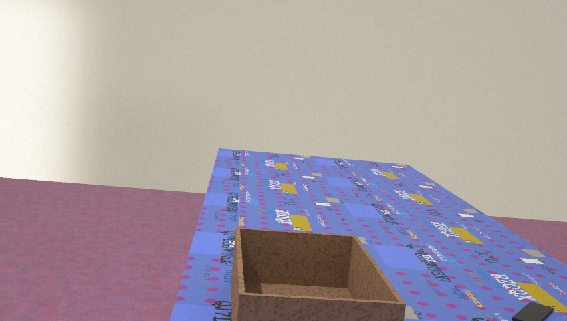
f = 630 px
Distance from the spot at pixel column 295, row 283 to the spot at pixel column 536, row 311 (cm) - 32 cm
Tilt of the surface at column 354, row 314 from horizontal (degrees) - 90 degrees
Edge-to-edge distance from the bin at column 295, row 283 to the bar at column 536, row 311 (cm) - 19 cm
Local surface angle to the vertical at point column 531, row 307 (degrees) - 90 degrees
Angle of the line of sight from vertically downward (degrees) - 81 degrees
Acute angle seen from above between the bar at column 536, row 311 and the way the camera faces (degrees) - 36 degrees
